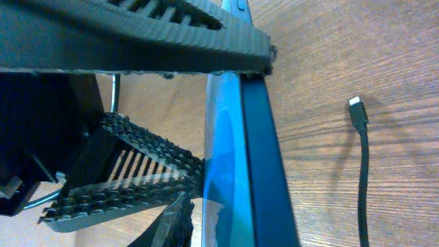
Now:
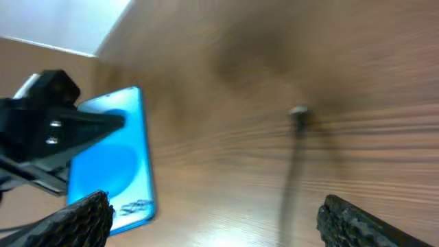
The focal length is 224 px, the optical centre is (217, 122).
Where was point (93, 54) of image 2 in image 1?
hidden
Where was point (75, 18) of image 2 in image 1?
hidden
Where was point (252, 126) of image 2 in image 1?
[294, 125]
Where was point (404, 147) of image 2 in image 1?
out of view
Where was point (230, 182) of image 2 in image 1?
hidden
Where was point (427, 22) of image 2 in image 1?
out of view
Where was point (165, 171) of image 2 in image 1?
hidden
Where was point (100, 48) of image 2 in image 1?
hidden
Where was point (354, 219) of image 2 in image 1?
on the gripper
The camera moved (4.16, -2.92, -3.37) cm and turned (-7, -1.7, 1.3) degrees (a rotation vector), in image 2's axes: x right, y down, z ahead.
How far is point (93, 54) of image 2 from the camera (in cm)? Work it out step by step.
Match in image 1: hidden, so can't triangulate
Depth by eye ≈ 85.0 cm
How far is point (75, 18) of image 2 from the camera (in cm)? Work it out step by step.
Match in image 1: hidden, so can't triangulate
Depth by eye ≈ 65.2 cm
